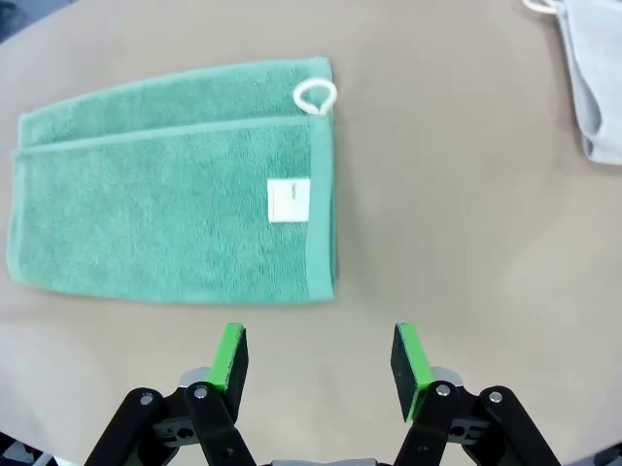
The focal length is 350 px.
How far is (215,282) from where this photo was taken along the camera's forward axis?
0.943 feet

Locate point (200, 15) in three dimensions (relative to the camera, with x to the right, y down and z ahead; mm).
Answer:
(-97, -196, 251)

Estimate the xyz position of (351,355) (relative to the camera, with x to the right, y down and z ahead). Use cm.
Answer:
(3.4, 10.1, 29.9)

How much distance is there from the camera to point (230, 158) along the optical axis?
272 mm

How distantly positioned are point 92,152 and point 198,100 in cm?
11.7

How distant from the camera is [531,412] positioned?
300 mm

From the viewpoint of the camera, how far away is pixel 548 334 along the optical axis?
0.926 ft

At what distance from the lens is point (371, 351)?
29.7 centimetres

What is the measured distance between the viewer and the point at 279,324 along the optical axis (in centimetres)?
29.8

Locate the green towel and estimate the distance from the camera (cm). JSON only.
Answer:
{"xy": [176, 184], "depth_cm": 28.0}

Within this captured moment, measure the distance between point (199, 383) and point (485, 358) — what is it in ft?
0.921

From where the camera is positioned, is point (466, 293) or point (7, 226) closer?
point (466, 293)

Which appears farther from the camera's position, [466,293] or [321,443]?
[321,443]

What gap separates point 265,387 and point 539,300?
0.886ft

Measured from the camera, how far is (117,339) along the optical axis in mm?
316

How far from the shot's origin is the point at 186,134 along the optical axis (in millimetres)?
270

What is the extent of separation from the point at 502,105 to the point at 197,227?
10.88 inches

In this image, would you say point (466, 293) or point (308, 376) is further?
point (308, 376)
